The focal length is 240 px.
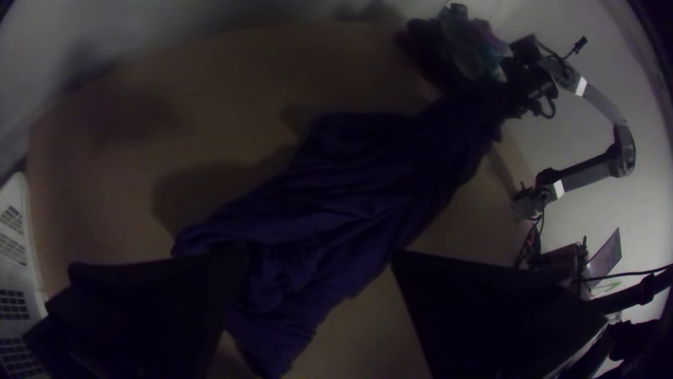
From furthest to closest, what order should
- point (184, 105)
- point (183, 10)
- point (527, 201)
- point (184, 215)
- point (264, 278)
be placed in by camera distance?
1. point (527, 201)
2. point (183, 10)
3. point (184, 105)
4. point (184, 215)
5. point (264, 278)

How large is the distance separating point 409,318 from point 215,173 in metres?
0.330

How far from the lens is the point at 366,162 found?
33.8cm

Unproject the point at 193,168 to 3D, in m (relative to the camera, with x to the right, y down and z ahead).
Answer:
(-0.165, -0.034, 0.284)

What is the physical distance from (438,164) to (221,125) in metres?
0.360

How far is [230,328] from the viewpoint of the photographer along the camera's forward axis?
8.05 inches

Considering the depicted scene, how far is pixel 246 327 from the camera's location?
0.673 ft

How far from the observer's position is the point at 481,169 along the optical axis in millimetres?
473

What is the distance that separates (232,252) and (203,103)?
318 mm

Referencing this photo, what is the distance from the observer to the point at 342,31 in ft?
1.691

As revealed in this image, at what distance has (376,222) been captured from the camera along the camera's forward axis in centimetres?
30.5

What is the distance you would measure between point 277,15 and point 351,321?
2.425ft

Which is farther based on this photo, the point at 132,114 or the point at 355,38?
the point at 355,38

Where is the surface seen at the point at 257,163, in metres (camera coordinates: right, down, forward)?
(-0.082, -0.041, 0.314)

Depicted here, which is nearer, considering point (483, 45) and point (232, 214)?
point (232, 214)

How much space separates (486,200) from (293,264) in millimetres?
453

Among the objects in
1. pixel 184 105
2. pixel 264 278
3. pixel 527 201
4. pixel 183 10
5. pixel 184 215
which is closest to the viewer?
pixel 264 278

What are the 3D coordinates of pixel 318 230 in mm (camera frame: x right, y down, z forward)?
(-1, 38, 250)

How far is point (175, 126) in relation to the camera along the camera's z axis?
0.970 feet

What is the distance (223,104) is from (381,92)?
1.003ft

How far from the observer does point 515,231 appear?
1.463 ft

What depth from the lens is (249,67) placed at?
37.6 cm

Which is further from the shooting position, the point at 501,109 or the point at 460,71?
the point at 460,71
